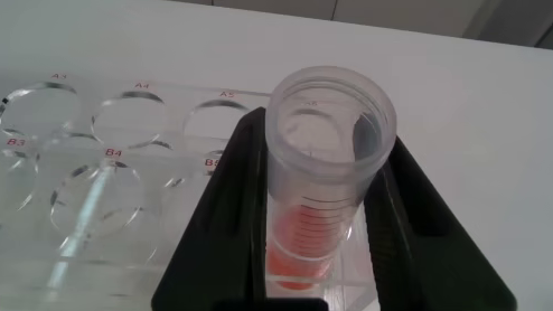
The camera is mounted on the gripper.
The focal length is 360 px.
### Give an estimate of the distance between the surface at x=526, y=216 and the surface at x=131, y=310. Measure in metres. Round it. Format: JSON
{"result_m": 0.22}

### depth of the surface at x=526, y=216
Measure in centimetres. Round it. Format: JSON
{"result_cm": 22}

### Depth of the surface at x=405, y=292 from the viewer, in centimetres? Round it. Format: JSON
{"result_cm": 7}

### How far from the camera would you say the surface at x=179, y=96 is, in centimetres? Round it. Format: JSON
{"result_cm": 15}

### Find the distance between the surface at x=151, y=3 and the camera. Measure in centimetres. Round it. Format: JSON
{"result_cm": 30}

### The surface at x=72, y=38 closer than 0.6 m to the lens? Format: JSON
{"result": true}

